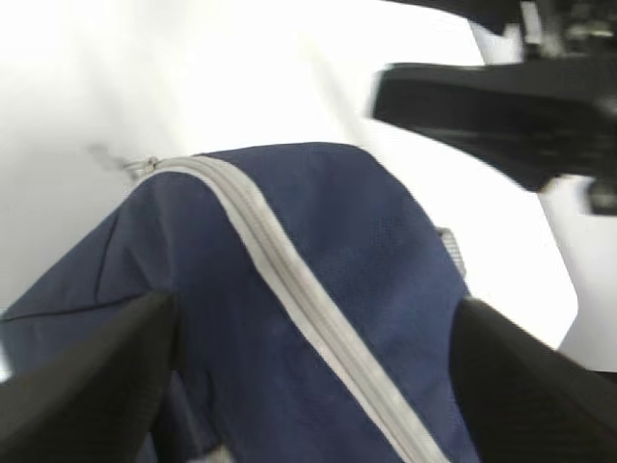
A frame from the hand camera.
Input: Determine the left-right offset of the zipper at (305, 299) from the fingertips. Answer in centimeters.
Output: Left 0.3 centimeters
